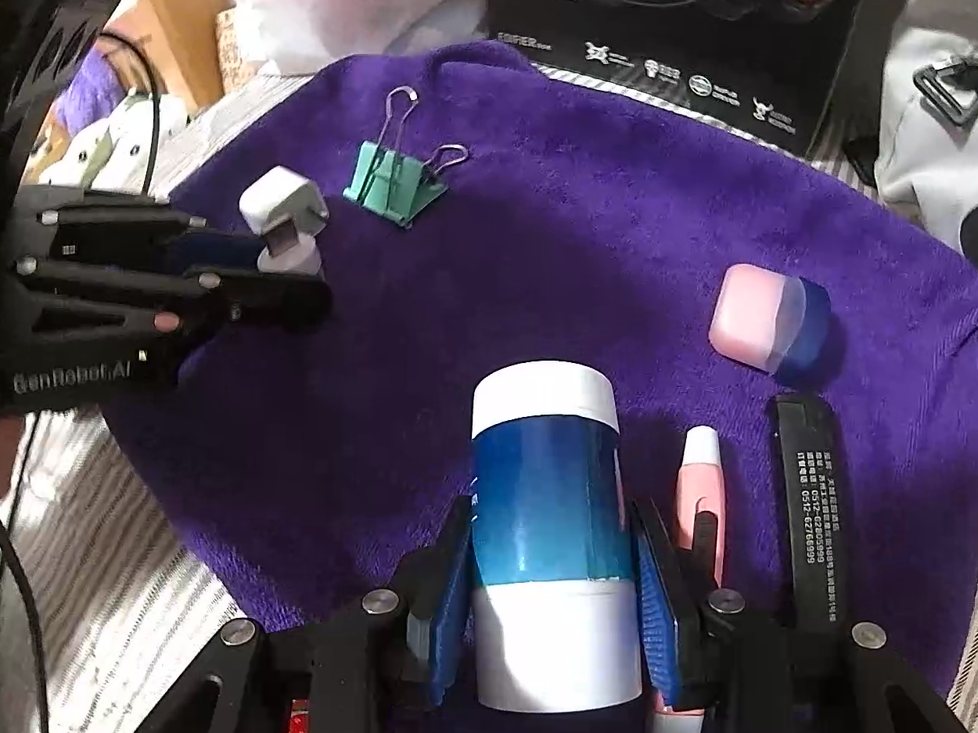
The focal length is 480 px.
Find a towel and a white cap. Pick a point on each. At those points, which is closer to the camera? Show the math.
Towel: pixel (592, 221), depth ~ 17.6 cm
White cap: pixel (532, 387), depth ~ 10.5 cm
Depths: 10.5 < 17.6
Closer to the camera: white cap
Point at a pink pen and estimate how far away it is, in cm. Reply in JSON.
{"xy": [701, 490], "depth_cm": 11.5}
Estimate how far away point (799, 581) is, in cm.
10.6
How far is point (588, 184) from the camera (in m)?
0.18
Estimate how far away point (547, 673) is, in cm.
8.1
